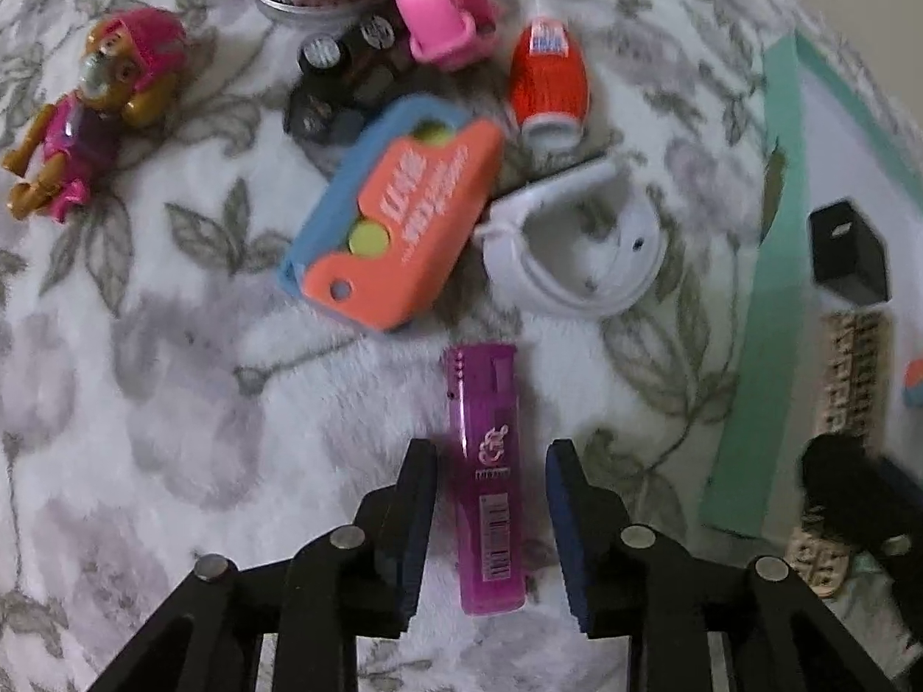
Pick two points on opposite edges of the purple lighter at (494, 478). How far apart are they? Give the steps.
Actual span ≈ 1.7 cm
Edges: (458, 481), (518, 477)
Span in pixels = sqrt((518 - 458)^2 + (481 - 477)^2) = 60 px
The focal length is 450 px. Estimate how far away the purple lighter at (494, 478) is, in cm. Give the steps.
Distance from the camera = focal length * actual span / span in pixels = 450 * 1.7 / 60 = 12.8 cm
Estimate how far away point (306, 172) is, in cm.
12.6
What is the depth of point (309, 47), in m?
0.10
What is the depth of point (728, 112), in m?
0.19
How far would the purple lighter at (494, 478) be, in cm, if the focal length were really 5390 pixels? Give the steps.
Distance from the camera = focal length * actual span / span in pixels = 5390 * 1.7 / 60 = 152.7 cm
